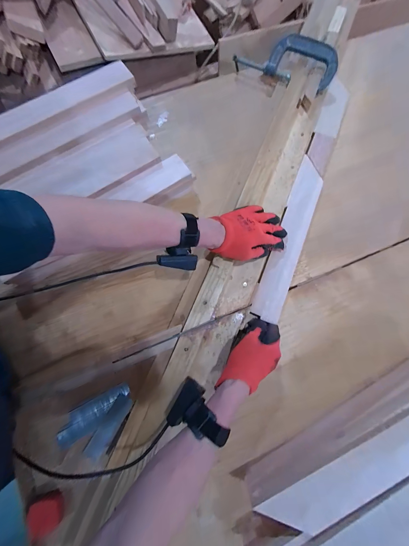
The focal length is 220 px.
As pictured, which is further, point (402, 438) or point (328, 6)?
point (328, 6)

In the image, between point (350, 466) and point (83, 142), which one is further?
point (83, 142)

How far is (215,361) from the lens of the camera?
42.4cm

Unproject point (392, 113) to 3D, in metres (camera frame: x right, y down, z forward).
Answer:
(0.510, -0.431, 0.608)

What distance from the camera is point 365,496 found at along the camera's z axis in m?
0.303

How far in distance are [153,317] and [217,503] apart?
34.6 cm

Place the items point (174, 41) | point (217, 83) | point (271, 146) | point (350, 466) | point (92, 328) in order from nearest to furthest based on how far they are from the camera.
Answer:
point (350, 466)
point (92, 328)
point (271, 146)
point (217, 83)
point (174, 41)

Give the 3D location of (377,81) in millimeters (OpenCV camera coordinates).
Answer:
(491, -542, 635)

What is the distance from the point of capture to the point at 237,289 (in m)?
0.462

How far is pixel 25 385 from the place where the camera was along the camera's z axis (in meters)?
0.410

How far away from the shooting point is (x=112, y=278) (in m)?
0.484

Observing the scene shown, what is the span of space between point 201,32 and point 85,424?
1.274 metres

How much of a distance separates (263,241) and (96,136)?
16.50 inches

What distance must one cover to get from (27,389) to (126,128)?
1.821 feet

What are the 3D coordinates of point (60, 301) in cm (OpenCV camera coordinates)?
(-30.5, 6.1, 47.3)

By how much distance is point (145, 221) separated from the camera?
1.059ft

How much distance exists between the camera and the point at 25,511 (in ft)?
1.212

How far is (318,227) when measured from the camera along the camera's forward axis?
0.517 metres

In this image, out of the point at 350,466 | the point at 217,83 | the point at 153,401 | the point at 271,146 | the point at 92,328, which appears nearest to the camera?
the point at 350,466

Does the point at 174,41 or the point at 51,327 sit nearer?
the point at 51,327

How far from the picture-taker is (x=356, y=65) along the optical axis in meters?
0.657

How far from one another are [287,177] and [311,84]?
275 millimetres

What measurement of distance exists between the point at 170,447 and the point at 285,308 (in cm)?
32.1
